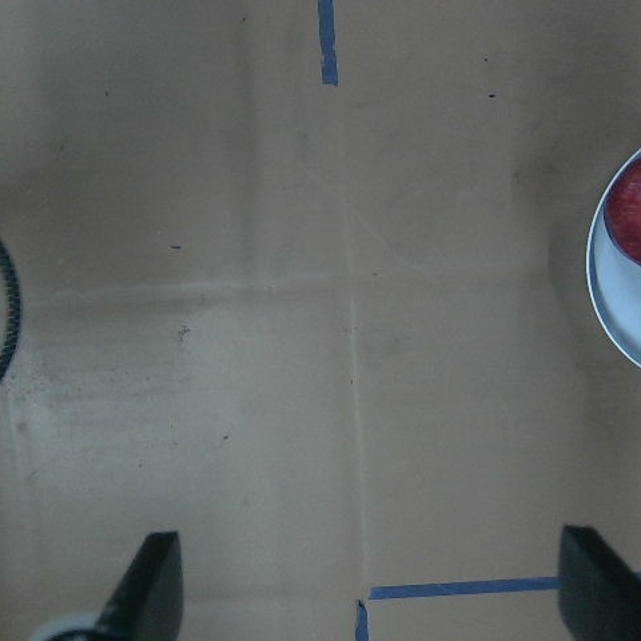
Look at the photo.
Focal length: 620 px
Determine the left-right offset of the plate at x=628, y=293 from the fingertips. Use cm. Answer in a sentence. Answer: Measured sideways from the fingers, the position of the plate at x=628, y=293 is 20cm right.
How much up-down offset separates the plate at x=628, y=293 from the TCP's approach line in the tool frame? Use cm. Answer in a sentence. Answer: In the end effector frame, the vertical misalignment between the approach axis and the plate at x=628, y=293 is 5cm up.
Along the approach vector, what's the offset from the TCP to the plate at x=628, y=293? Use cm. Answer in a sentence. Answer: Projected onto the approach axis, the distance from the fingertips to the plate at x=628, y=293 comes to 27cm.
